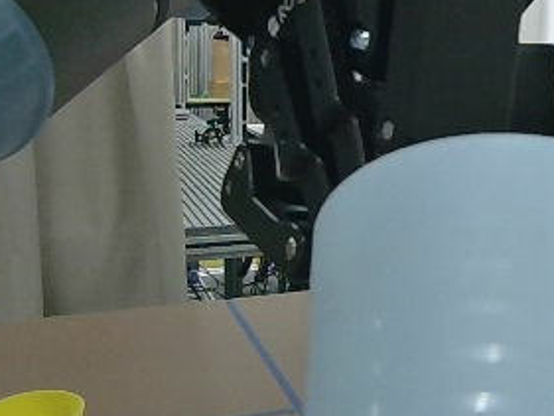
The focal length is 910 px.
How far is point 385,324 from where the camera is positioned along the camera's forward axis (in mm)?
149

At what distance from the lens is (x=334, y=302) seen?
16.0cm

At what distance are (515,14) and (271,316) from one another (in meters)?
1.064

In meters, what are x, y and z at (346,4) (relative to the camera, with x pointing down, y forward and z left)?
(-0.057, 0.252, -0.019)

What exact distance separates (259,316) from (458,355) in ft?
3.747

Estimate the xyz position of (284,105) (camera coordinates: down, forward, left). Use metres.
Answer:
(-0.031, 0.279, -0.002)

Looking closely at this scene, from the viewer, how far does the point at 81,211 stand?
1854 millimetres

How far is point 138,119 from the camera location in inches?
70.98

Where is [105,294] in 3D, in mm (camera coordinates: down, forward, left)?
(168, 1891, 332)

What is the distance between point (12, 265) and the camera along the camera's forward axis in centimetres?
179.7

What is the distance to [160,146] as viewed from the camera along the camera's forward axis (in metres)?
1.825

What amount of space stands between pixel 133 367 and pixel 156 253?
77.6 cm

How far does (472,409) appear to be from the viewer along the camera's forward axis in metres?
0.137

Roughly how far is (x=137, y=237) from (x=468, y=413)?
176.8cm

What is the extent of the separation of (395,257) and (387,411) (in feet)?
0.080

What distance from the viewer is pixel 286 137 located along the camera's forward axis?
278 millimetres

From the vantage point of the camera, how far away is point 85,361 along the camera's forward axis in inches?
44.64

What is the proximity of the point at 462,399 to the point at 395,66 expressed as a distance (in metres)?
0.115
